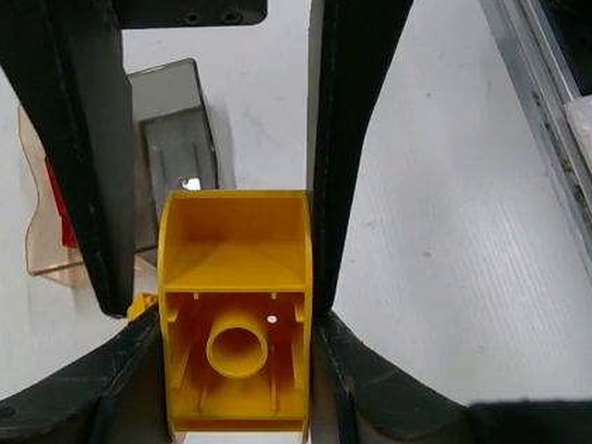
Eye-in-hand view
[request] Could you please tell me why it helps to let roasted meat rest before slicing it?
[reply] Resting lets the juices settle back into the meat, so less runs out when it is cut.
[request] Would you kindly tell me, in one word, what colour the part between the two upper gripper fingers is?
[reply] Yellow
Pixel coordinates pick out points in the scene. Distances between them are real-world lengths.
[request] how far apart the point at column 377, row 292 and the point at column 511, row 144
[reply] ~17.6 centimetres
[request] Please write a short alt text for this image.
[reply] Black gripper fingers on either side of a yellow plastic part over a pale tabletop.
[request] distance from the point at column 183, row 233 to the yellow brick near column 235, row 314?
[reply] ~2.4 centimetres
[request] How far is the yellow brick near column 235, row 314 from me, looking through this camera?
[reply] ~12.0 centimetres
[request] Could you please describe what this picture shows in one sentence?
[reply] A black robotic gripper is around a hollow yellow plastic part above a light-coloured surface, with a grey and clear plastic object containing something red lying behind it.
